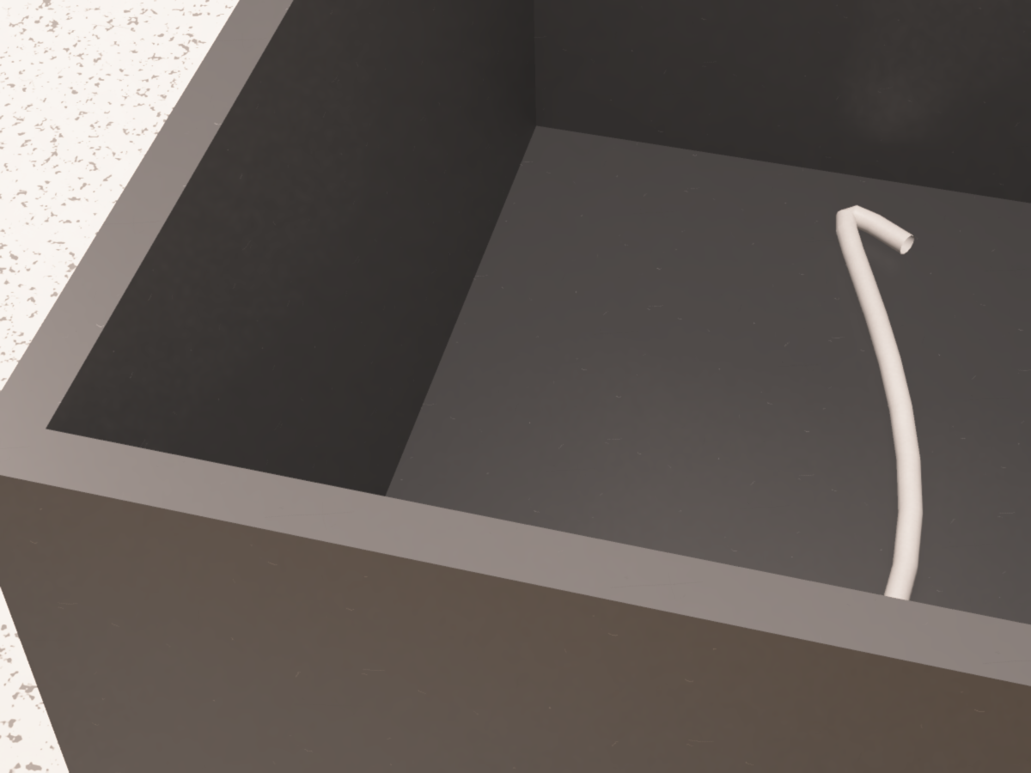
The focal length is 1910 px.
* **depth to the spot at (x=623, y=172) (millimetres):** 577
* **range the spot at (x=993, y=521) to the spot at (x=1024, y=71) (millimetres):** 132
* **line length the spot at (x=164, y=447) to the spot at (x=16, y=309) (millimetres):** 228
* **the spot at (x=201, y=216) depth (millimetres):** 334
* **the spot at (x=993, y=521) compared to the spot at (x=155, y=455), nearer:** spot at (x=155, y=455)
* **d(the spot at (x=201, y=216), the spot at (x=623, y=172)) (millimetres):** 260
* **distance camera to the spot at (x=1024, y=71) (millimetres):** 531
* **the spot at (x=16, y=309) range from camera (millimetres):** 547
